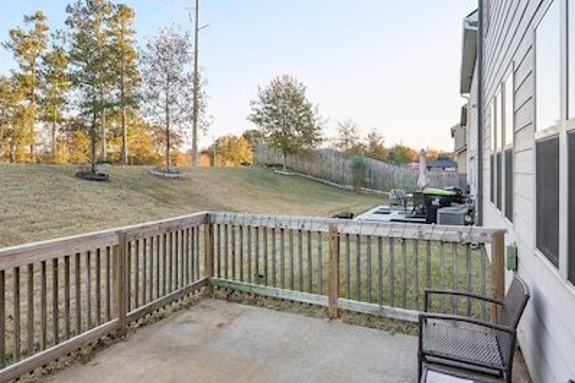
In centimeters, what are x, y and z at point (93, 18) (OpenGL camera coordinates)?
(-743, 663, -1398)

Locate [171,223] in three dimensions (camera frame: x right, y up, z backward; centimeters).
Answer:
(-121, -32, -401)

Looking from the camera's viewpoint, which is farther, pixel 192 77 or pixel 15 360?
pixel 192 77

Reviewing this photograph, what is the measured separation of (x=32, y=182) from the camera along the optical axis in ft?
31.7

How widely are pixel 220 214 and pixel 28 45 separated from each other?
20235 mm

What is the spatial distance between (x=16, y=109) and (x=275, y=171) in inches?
580

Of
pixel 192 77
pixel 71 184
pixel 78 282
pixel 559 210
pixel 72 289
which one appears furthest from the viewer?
pixel 192 77

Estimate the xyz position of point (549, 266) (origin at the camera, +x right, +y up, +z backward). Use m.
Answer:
(1.41, -0.40, -2.52)

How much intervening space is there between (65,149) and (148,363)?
26169 millimetres

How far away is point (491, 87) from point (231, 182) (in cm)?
1181

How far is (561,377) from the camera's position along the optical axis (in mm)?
2328

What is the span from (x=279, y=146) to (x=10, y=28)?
15.3m

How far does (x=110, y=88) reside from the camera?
13.5m

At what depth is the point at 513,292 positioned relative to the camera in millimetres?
2818

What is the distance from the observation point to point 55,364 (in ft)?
9.26

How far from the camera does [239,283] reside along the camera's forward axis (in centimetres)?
453

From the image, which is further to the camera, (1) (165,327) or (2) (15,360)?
(1) (165,327)

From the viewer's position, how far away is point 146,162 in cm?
2474

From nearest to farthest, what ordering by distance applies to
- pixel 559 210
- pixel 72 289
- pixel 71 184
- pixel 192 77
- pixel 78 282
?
pixel 559 210 → pixel 78 282 → pixel 72 289 → pixel 71 184 → pixel 192 77

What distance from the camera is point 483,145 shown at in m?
7.51

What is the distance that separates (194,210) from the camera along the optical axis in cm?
1107

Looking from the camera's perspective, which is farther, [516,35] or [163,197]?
[163,197]

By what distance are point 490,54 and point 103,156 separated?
1560 centimetres
